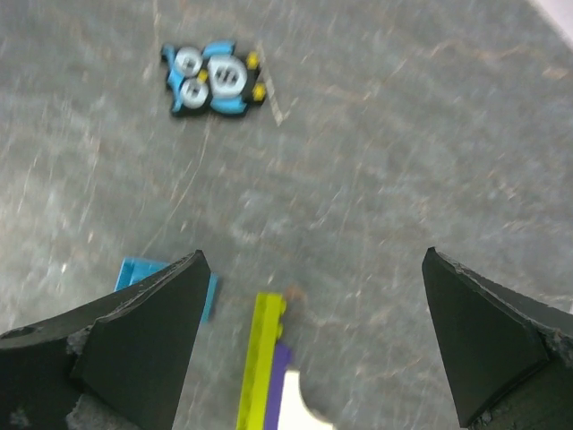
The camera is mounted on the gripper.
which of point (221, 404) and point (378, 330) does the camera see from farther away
Point (378, 330), I'd say.

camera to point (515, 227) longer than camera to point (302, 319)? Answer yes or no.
Yes.

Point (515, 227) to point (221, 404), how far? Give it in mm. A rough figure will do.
311mm or so.

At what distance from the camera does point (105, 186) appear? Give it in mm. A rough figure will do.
Around 267mm.

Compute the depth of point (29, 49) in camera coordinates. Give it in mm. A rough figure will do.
Roughly 267mm.

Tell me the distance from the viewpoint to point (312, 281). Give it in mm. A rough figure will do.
It's roughly 298mm from the lens.

